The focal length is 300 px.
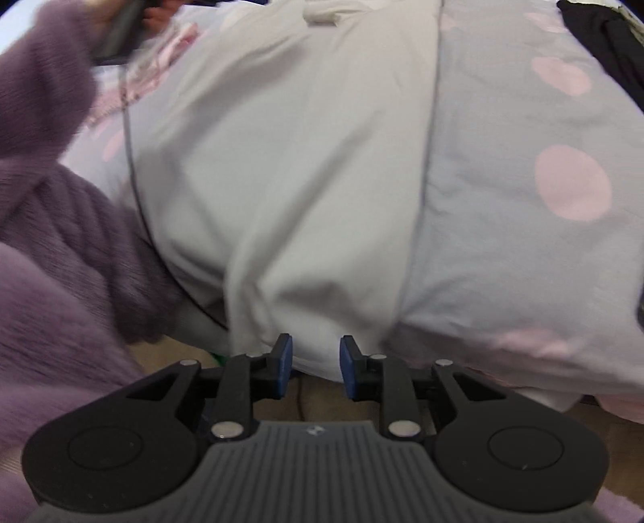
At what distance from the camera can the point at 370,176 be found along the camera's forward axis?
0.23 metres

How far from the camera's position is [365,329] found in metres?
0.23

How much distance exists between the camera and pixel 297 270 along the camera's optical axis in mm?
232

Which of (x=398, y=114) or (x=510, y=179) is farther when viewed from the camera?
(x=398, y=114)

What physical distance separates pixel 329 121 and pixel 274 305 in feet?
0.56

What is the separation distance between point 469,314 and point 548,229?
3.42 inches

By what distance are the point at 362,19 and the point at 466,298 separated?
0.39 meters

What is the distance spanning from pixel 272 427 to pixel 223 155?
0.29 metres

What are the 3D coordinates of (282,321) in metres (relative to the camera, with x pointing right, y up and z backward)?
(-0.027, -0.038, -0.233)

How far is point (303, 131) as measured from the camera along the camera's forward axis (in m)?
0.26

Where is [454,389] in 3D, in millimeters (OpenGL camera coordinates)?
(37, -32, -72)

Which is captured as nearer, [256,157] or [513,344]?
[513,344]

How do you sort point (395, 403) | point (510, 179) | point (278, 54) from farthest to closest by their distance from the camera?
point (278, 54) > point (510, 179) > point (395, 403)

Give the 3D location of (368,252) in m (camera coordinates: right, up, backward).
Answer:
(0.036, 0.014, -0.214)

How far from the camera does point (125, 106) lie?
1.574 ft

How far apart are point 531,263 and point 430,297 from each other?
79mm

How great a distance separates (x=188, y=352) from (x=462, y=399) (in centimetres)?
90.7

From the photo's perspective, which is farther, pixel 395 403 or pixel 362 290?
pixel 362 290

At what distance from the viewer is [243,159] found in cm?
27.7

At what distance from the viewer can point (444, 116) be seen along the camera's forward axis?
0.722 feet

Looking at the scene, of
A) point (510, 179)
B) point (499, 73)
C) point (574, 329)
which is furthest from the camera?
point (499, 73)

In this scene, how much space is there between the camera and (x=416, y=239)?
0.20 m

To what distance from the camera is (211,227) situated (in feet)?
0.90
